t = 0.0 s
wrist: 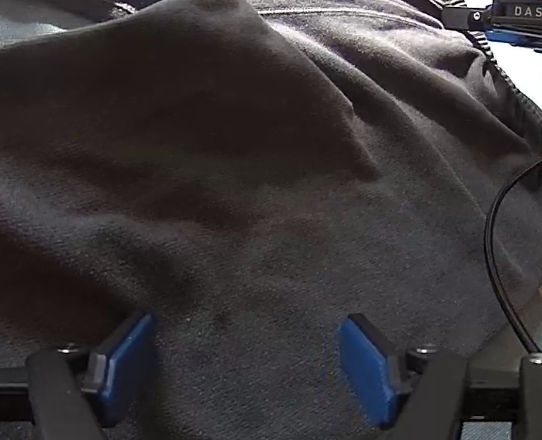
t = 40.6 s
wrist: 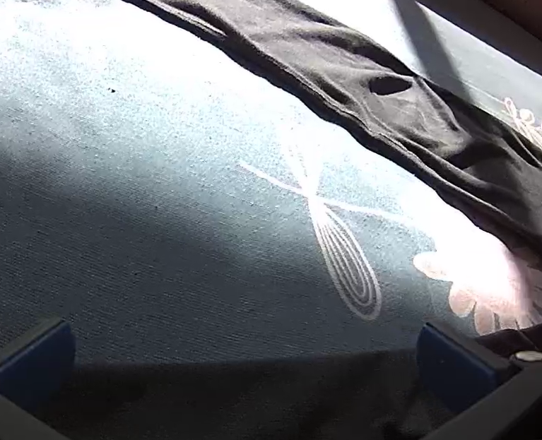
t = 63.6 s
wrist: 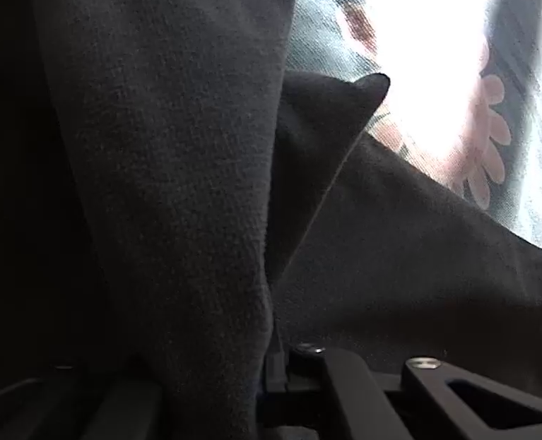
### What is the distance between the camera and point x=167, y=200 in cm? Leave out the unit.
9.8

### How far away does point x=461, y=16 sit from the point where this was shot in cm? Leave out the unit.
25.1

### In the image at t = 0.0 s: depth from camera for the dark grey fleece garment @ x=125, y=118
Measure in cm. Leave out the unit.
18.1

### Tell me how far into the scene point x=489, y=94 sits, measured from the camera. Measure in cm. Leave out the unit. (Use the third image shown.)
26.5

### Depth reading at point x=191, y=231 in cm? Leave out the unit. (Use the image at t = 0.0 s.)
18.0

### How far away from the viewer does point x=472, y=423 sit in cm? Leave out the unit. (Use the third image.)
7.3

